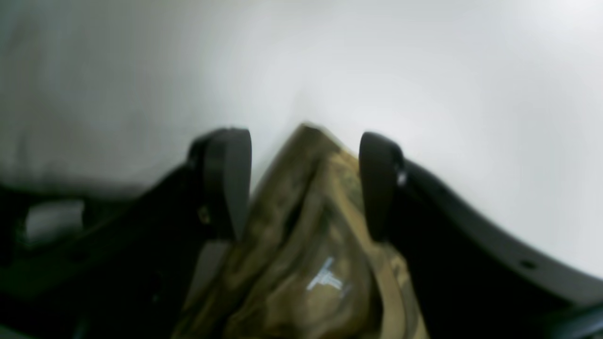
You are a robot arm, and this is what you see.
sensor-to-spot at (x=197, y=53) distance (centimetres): 20
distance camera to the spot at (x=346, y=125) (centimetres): 21
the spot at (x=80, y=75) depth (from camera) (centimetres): 20
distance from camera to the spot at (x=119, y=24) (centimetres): 20
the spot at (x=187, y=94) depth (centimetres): 21
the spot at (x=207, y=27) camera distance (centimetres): 20
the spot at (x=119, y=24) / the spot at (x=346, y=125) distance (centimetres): 19
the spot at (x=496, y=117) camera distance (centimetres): 22
